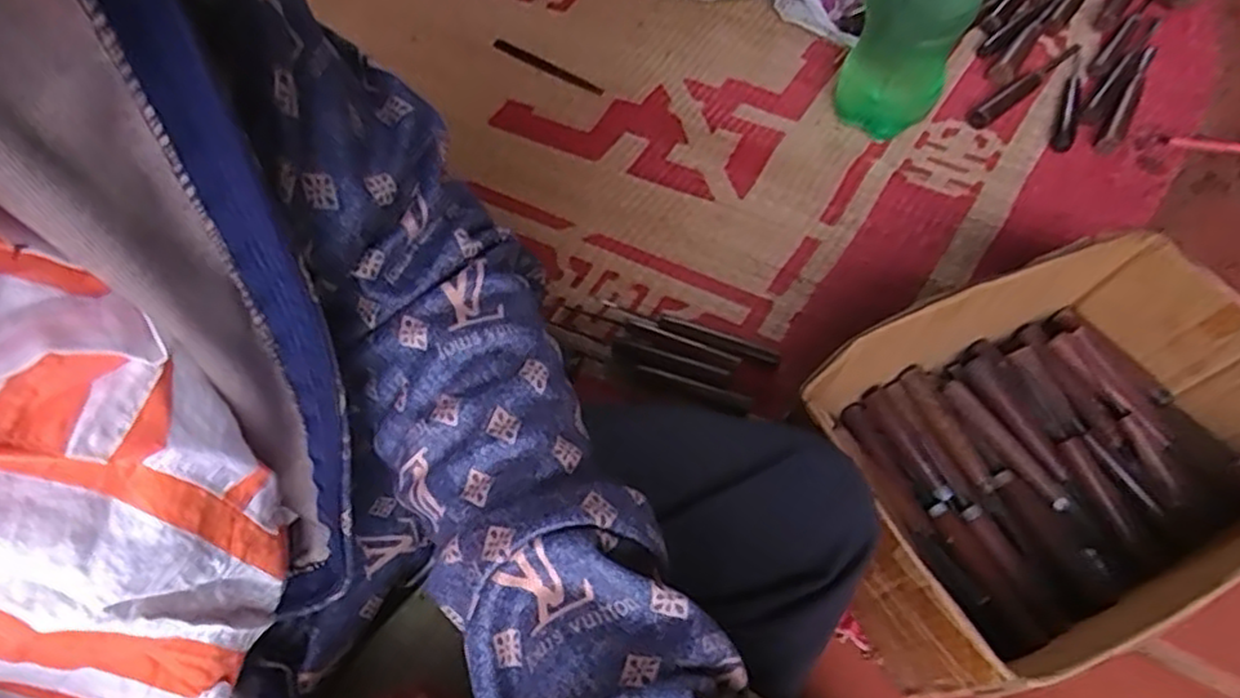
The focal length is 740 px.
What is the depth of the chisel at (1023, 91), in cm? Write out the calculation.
Endpoints: (969, 126), (1079, 46)
Actual span ~ 15.5 cm
Span in pixels = sqrt((1079 - 969)**2 + (126 - 46)**2) = 136 px
Distance = focal length * actual span / span in pixels = 740 * 15.5 / 136 = 84.3 cm
